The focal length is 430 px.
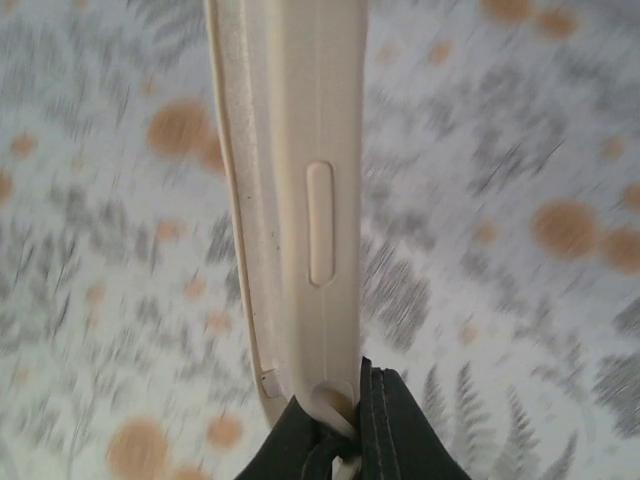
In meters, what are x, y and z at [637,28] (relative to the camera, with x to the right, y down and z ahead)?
(0.234, -0.156, 0.302)

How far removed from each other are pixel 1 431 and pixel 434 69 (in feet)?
1.249

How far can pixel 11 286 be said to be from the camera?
30.6 centimetres

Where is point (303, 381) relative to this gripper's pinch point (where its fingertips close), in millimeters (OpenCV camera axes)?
(-9, -14, -32)

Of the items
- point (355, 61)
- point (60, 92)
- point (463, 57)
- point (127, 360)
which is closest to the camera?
point (355, 61)

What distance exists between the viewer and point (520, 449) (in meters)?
0.243

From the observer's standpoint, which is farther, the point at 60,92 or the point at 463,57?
the point at 60,92

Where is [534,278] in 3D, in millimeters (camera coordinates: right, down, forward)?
(138, 25, 267)

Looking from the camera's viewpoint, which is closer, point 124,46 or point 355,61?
point 355,61

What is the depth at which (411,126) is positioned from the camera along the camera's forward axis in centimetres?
30.3

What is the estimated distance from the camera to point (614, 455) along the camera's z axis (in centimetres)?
23.7

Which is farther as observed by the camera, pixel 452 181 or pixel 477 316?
pixel 452 181

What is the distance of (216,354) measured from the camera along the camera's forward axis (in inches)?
10.95

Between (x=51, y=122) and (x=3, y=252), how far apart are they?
0.103 m

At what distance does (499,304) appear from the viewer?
265mm

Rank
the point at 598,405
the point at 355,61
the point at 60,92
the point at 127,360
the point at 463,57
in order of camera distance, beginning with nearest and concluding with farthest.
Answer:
the point at 355,61 → the point at 598,405 → the point at 127,360 → the point at 463,57 → the point at 60,92

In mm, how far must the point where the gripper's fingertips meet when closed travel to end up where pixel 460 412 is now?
189

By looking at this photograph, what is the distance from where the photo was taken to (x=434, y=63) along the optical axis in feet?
1.029

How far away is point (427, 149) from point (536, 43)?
0.119 meters

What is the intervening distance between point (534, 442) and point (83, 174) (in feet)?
1.153

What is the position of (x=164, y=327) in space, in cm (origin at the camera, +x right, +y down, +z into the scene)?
(-10.2, 5.8, 28.7)

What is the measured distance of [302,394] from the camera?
0.212 feet

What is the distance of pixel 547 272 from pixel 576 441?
10.1 centimetres

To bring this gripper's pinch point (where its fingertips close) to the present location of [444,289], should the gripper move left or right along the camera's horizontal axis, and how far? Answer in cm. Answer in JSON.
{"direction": "right", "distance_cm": 7.3}

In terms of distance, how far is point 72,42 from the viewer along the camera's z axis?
13.94 inches

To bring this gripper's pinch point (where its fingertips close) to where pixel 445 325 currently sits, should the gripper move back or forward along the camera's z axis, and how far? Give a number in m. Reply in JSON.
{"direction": "forward", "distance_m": 0.171}

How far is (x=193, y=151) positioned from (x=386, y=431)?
0.942 feet
